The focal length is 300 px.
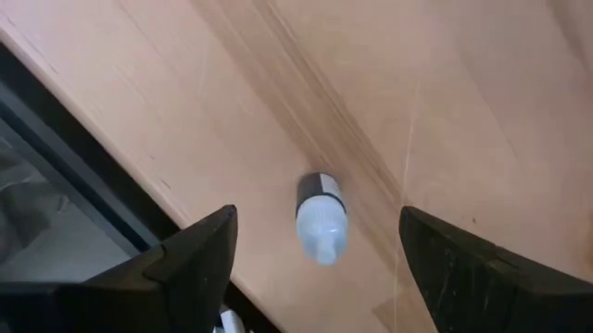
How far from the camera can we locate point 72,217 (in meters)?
0.141

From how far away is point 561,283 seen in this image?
5.3cm

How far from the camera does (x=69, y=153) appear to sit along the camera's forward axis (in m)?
0.129

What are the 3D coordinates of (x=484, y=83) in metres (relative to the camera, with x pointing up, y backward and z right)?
(0.032, -0.113, 0.072)

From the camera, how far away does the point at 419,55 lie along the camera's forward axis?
0.111 m

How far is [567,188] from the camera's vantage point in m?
0.126

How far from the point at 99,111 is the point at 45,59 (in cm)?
2.7

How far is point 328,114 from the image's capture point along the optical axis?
12.0 cm

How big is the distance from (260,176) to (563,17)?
126 mm

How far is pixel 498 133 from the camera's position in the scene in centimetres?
11.9

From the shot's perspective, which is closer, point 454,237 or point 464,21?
point 454,237

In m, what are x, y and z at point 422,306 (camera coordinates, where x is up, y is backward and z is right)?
(-0.070, -0.150, 0.064)

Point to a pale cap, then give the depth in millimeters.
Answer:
(321, 215), 92 millimeters

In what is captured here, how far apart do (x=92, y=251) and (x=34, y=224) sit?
0.029 meters

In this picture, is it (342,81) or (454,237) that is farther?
(342,81)

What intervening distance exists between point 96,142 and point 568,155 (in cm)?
19.7

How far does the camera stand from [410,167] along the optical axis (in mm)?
126

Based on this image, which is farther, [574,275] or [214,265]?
[574,275]
